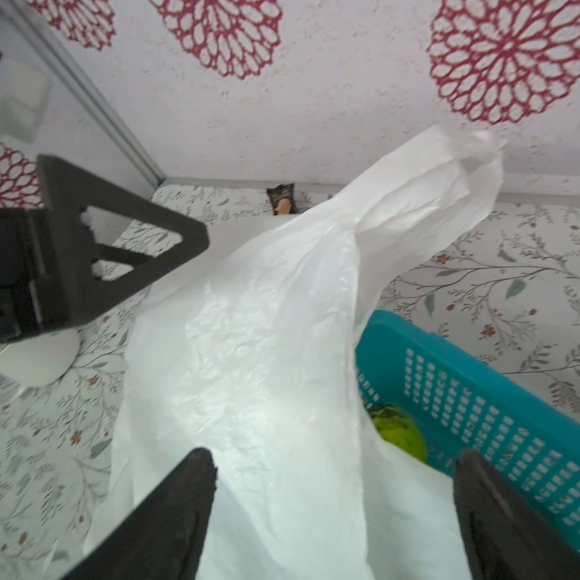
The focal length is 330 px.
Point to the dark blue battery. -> No dark blue battery in view, so I can't say.
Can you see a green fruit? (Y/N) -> Y
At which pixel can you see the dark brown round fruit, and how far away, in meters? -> I can't tell, because I don't see any dark brown round fruit.
